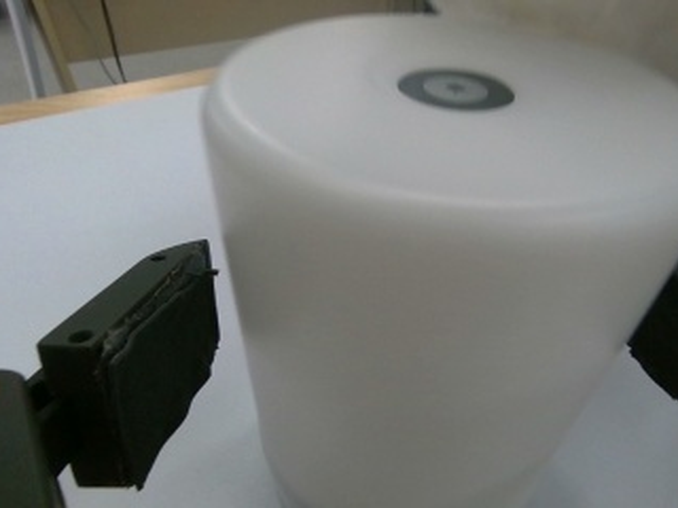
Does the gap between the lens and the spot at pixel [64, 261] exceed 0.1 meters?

Yes

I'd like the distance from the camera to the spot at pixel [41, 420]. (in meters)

About 0.064 meters

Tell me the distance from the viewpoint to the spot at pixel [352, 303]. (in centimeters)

About 6.4 centimeters

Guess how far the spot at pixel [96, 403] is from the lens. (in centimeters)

About 6.8 centimeters

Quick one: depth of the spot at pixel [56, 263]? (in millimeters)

About 222 millimeters

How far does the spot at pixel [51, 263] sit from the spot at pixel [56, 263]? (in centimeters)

About 0.2 centimeters

